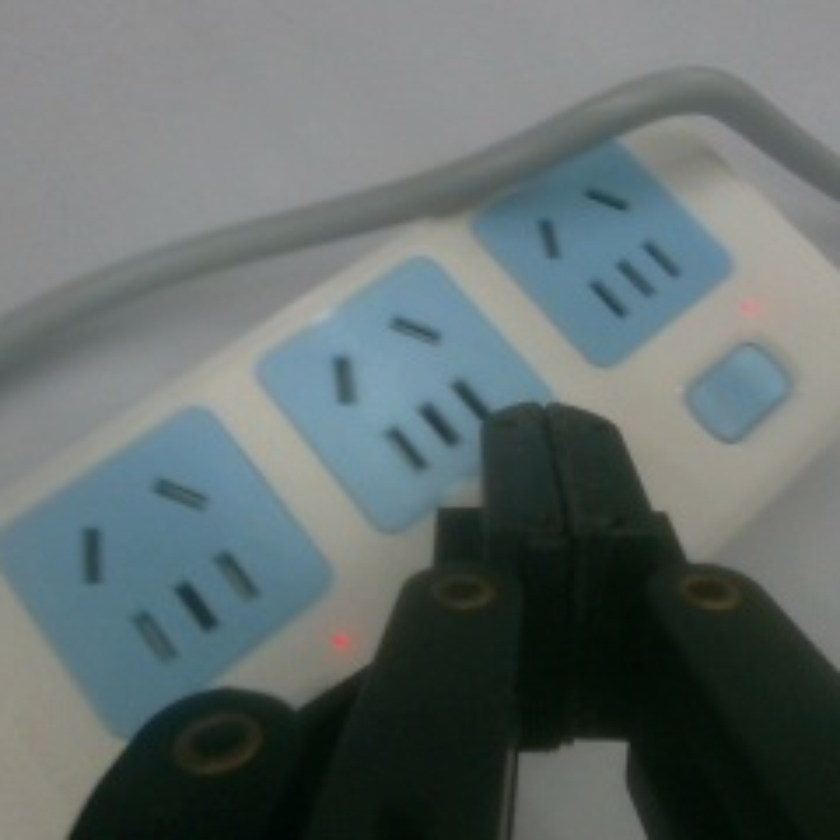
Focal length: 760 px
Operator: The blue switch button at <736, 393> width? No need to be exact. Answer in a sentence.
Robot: To grasp the blue switch button at <736, 393>, the gripper must open about 12 mm.
